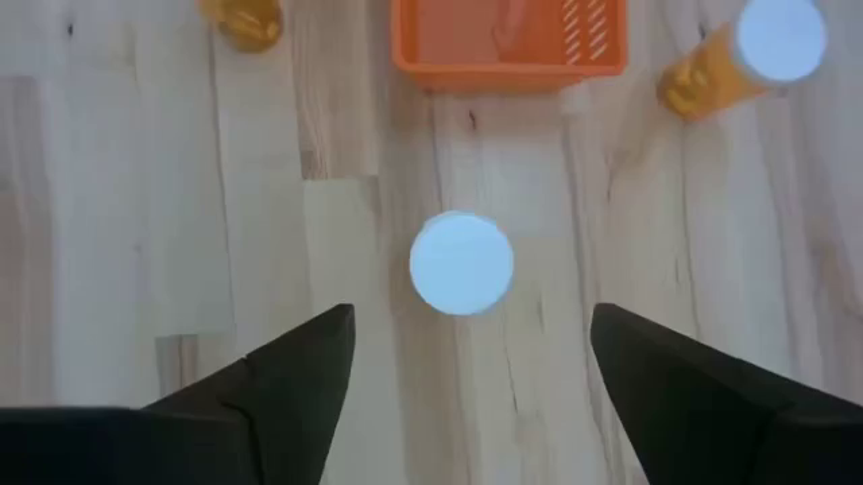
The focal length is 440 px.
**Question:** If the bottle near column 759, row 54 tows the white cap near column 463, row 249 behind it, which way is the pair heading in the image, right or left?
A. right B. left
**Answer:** A

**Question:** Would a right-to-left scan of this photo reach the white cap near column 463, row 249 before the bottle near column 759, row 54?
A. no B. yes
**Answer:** A

